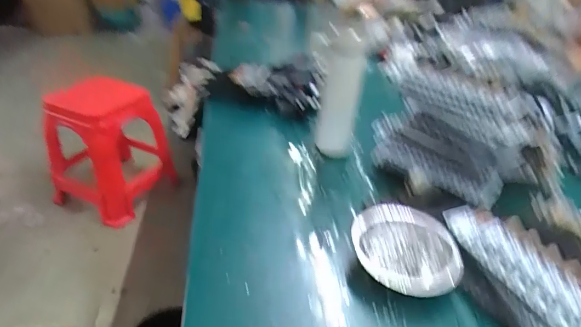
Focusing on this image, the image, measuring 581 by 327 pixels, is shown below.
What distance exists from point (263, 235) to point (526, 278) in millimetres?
454

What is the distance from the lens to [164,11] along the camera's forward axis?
2360mm

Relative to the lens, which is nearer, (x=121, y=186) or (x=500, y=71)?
(x=500, y=71)

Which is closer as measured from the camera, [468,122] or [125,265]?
[468,122]

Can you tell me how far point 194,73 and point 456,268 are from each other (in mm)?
789

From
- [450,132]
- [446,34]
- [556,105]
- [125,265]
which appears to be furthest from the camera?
[125,265]

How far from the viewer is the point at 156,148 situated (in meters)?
1.64

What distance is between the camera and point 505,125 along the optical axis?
1.622ft

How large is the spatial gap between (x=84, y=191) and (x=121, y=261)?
12.11 inches

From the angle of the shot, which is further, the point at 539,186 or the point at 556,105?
the point at 556,105

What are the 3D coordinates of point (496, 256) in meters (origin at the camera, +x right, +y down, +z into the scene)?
(0.239, 0.108, 0.437)

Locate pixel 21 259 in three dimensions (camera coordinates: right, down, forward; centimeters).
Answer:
(-100.2, 35.6, 140.4)

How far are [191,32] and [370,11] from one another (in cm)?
98.3

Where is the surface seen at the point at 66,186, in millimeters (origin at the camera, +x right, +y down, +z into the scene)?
(-879, 89, 1477)

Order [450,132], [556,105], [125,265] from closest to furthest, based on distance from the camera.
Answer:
[450,132] < [556,105] < [125,265]

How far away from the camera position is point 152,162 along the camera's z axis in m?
1.77

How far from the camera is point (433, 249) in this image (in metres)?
0.49

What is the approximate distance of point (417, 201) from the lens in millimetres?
606

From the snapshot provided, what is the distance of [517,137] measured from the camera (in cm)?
49.6

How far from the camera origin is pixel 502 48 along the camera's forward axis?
96.6 cm

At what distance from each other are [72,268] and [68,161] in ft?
1.32

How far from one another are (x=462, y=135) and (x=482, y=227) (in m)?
0.16

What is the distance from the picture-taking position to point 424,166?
609mm
